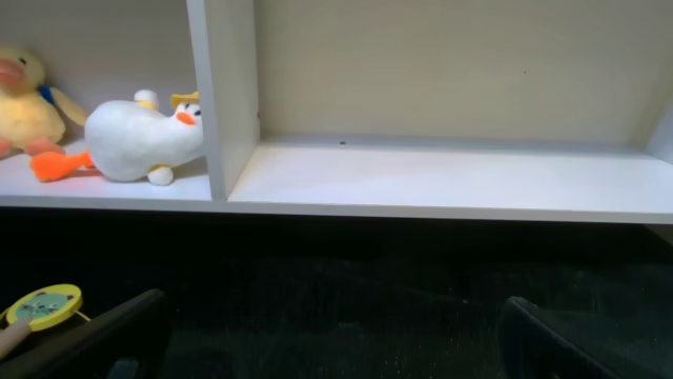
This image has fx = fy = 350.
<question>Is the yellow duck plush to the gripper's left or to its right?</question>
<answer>left</answer>
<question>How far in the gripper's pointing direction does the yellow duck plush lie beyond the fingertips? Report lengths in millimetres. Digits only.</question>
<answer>290</answer>
